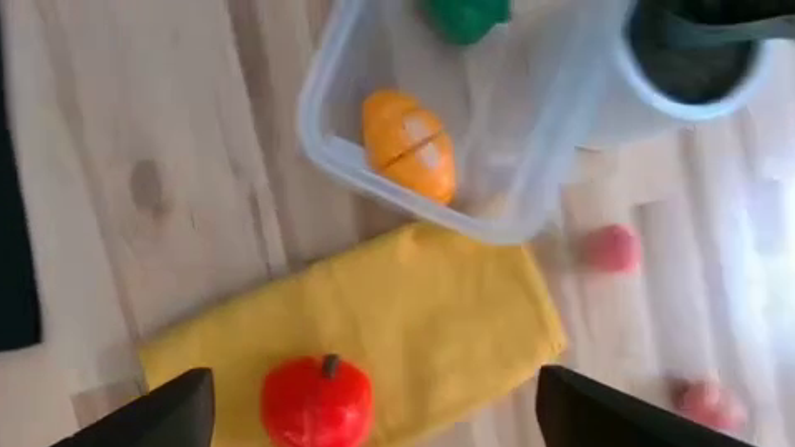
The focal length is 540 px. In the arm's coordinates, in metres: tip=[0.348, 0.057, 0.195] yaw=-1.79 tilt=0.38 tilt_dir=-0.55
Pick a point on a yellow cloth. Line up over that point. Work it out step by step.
Yellow cloth: pixel (427, 304)
Where the gripper would land: (308, 328)
Offset right in the picture ≈ 0.070 m
Offset up in the picture ≈ 0.013 m
Picture right, in the arm's axes = (cos(yaw), sin(yaw)) = (cos(-1.79), sin(-1.79)) = (-0.217, -0.976)
Picture up, in the arm's axes = (-sin(yaw), cos(yaw)) = (0.976, -0.217)
Move = offset right × picture right + offset up × picture up = 0.070 × (-0.217, -0.976) + 0.013 × (0.976, -0.217) = (-0.003, -0.071) m
Target = tip + move = (0.348, 0.057) + (-0.003, -0.071) = (0.345, -0.014) m
Length of the move = √((-0.003)² + (-0.071)²) = 0.071 m
Lined up to begin with (within 0.02 m)? 0.071 ≥ 0.02, so no
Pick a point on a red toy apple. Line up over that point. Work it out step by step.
Red toy apple: pixel (316, 388)
Where the gripper would land: (308, 328)
Offset right in the picture ≈ 0.001 m
Offset up in the picture ≈ -0.027 m
Picture right, in the arm's axes = (cos(yaw), sin(yaw)) = (cos(-1.79), sin(-1.79)) = (-0.217, -0.976)
Picture up, in the arm's axes = (-sin(yaw), cos(yaw)) = (0.976, -0.217)
Move = offset right × picture right + offset up × picture up = 0.001 × (-0.217, -0.976) + (-0.027) × (0.976, -0.217) = (-0.027, 0.005) m
Target = tip + move = (0.348, 0.057) + (-0.027, 0.005) = (0.321, 0.062) m
Length of the move = √((-0.027)² + 0.005²) = 0.027 m
Lined up to begin with (within 0.02 m)? 0.027 ≥ 0.02, so no
